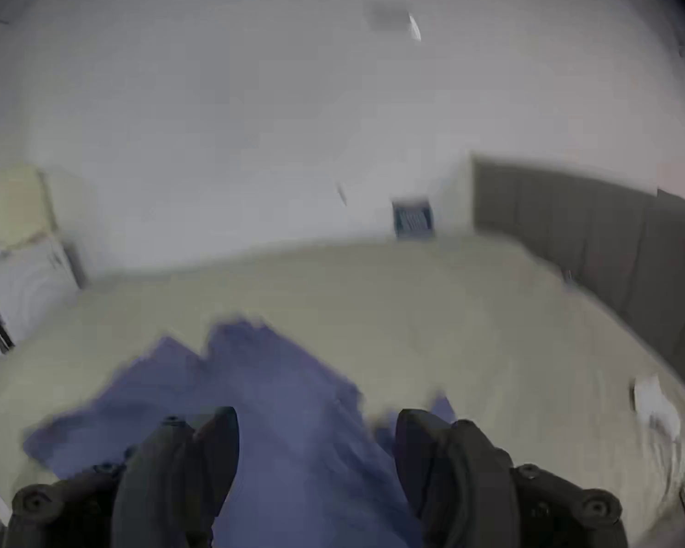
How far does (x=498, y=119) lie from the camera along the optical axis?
97.1 cm

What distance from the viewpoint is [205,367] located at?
1.245 ft

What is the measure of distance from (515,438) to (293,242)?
3.513ft

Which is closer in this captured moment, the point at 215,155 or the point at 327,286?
the point at 327,286

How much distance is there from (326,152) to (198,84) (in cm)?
65.5

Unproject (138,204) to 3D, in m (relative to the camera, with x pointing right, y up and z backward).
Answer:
(-0.993, 0.368, -1.002)

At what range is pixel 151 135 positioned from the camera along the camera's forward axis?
34.69 inches

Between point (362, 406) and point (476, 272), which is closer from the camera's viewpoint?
point (362, 406)

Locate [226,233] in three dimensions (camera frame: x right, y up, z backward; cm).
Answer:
(-52.4, 19.1, -110.9)

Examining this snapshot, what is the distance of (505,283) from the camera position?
548 millimetres

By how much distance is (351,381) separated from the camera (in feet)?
1.204

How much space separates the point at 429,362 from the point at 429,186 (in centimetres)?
93.0

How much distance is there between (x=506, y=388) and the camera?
31.2 cm

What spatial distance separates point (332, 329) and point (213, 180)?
0.916m

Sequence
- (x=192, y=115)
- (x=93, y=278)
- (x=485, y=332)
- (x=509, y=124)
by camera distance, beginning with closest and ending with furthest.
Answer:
1. (x=485, y=332)
2. (x=192, y=115)
3. (x=509, y=124)
4. (x=93, y=278)

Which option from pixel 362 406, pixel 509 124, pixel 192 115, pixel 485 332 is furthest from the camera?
pixel 509 124

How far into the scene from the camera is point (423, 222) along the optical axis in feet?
3.815

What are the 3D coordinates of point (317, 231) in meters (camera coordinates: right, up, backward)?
(-0.108, 0.190, -1.147)

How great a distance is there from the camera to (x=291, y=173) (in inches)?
40.89

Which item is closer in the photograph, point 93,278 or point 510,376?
point 510,376

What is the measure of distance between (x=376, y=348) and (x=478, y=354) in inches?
6.85

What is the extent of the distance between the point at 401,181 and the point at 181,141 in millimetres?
984

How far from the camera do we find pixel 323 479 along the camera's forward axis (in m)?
0.213
